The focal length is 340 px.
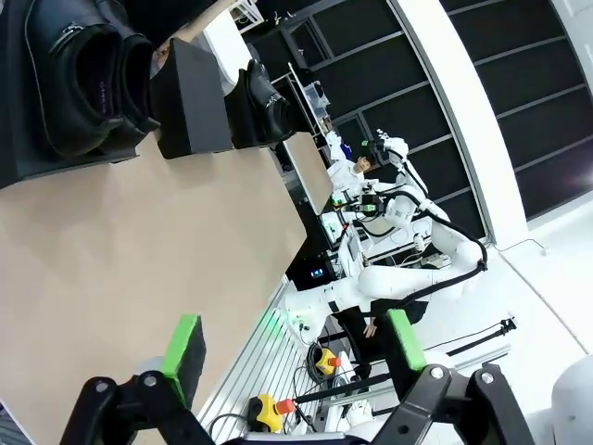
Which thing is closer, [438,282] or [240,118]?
[240,118]

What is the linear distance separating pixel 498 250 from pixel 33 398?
4.941 m

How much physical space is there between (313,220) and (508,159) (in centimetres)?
330.1

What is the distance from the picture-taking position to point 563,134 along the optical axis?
11.341ft

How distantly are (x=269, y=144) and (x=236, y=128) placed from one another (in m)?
0.134

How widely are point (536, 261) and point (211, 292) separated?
4187 mm

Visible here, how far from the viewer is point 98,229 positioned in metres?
0.405

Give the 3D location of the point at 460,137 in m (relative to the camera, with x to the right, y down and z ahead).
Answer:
(2.227, -1.222, 4.089)

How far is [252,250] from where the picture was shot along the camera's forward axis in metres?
0.835

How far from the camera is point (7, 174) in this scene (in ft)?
0.817

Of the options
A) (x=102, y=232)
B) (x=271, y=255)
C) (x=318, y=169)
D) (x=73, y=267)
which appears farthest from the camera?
(x=318, y=169)

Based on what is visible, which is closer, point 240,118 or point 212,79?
point 212,79

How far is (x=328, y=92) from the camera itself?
4.553m

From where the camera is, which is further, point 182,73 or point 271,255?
point 271,255

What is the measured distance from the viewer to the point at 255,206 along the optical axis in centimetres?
96.4

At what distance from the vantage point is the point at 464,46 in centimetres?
358.0

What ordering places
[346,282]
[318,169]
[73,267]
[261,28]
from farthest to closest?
[261,28]
[318,169]
[346,282]
[73,267]

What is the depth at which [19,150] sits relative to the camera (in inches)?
9.88

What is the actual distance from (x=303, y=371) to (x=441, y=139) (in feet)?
13.478

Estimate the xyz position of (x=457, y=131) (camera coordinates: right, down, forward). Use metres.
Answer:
(2.186, -1.308, 4.077)

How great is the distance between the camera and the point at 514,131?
3.706 meters

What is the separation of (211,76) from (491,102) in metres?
4.269

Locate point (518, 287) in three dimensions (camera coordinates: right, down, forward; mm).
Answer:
(2526, 683, 3199)
